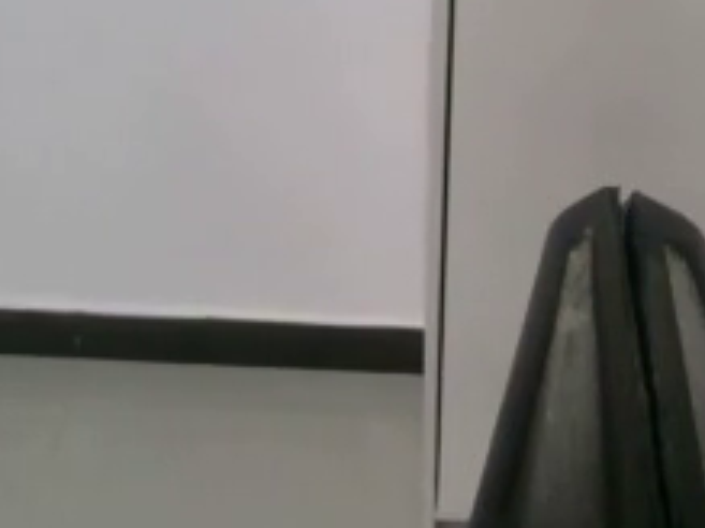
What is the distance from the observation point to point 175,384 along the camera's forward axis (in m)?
1.309

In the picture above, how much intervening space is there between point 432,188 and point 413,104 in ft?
1.189

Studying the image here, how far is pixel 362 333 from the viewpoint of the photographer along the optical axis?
1267mm

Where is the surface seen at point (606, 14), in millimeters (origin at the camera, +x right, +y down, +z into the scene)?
(143, -141, 581)

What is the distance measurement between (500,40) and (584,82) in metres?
0.059

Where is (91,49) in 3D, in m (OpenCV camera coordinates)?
(-0.233, -0.197, 1.024)

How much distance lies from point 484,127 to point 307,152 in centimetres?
45.8

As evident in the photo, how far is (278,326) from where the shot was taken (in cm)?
127.0

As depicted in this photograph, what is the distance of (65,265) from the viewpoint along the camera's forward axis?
1.238 m

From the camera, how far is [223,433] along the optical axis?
4.136ft

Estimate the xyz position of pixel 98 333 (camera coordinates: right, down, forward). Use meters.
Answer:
(-0.291, 0.082, 1.306)

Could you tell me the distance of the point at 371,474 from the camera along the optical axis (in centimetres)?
121.2

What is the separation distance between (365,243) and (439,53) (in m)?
0.575

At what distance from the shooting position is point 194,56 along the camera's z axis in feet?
3.330

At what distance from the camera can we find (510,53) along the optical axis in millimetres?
604

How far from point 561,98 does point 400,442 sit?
691 mm

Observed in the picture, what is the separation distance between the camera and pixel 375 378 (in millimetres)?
1300
